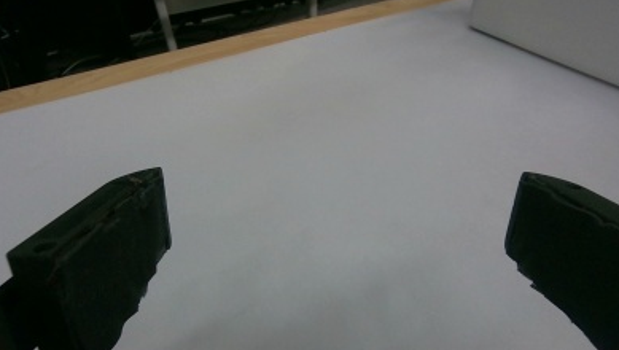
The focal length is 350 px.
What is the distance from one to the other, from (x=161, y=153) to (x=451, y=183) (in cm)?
22.4

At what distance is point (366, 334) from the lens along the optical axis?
6.88 inches

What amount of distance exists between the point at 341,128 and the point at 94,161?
0.201 metres

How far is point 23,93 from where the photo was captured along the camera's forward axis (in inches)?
14.86

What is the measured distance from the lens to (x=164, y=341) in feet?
0.568

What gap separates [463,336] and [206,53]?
41.8cm

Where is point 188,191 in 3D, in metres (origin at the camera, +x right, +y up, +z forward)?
(-0.087, -0.012, 0.246)

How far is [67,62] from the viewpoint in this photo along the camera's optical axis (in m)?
1.663

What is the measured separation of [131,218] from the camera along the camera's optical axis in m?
0.073

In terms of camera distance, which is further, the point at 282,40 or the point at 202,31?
the point at 202,31

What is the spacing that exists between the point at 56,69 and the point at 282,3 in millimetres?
1311

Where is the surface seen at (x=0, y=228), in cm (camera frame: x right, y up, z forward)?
(-20.4, -3.5, 22.4)

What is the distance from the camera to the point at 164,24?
1.516 m

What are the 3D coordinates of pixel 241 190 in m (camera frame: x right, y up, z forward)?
(-0.049, -0.011, 0.247)

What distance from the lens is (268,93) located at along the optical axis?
0.339m

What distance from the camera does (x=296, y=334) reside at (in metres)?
0.175

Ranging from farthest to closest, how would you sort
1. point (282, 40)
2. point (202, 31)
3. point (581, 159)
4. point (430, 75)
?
1. point (202, 31)
2. point (282, 40)
3. point (430, 75)
4. point (581, 159)

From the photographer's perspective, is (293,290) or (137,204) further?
(293,290)

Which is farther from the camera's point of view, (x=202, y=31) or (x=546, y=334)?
(x=202, y=31)

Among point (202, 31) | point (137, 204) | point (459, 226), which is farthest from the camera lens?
point (202, 31)

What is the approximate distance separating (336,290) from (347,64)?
264mm

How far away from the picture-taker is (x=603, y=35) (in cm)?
32.5

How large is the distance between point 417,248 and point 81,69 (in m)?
1.926
